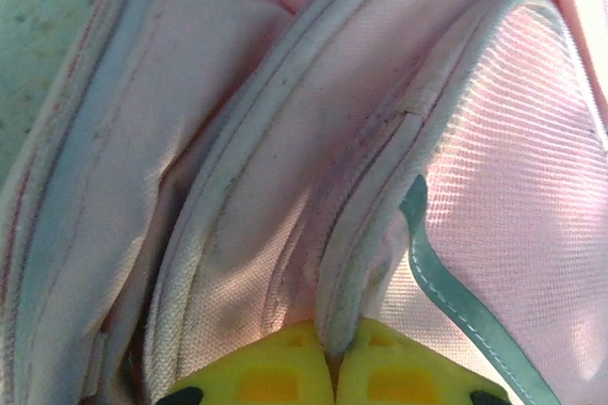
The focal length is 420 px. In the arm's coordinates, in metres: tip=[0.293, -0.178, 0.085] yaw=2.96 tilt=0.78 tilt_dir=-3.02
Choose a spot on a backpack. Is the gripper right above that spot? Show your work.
Backpack: pixel (350, 289)
Spot straight below the gripper: (298, 321)
Offset right in the image ≈ -0.001 m
Offset up in the image ≈ 0.017 m
Image right, in the arm's axes = (cos(yaw), sin(yaw)) = (cos(2.96), sin(2.96)) = (-0.984, 0.181)
Image up, in the arm's axes = (-sin(yaw), cos(yaw)) = (-0.181, -0.984)
Move = offset right × image right + offset up × image up = -0.001 × (-0.984, 0.181) + 0.017 × (-0.181, -0.984) = (-0.002, -0.017) m
Target = tip + move = (0.293, -0.178) + (-0.002, -0.017) = (0.291, -0.195) m
Length of the move = √((-0.002)² + (-0.017)²) = 0.017 m
Lined up (within 0.02 m)? 0.017 < 0.02, so yes
